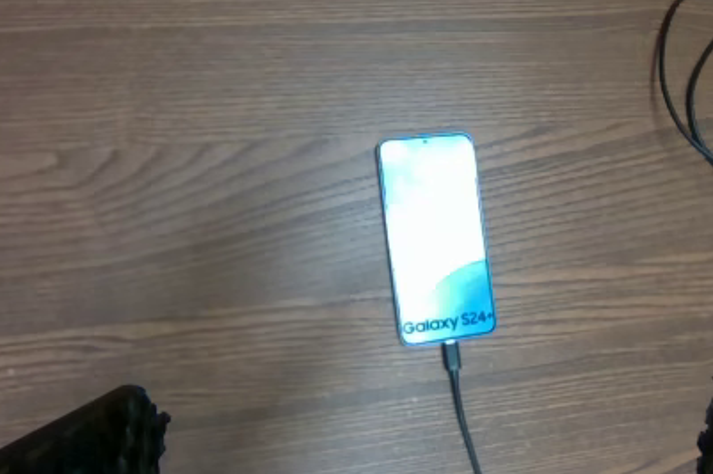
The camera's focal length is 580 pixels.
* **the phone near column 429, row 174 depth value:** 18 in
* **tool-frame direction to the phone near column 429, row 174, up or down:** down
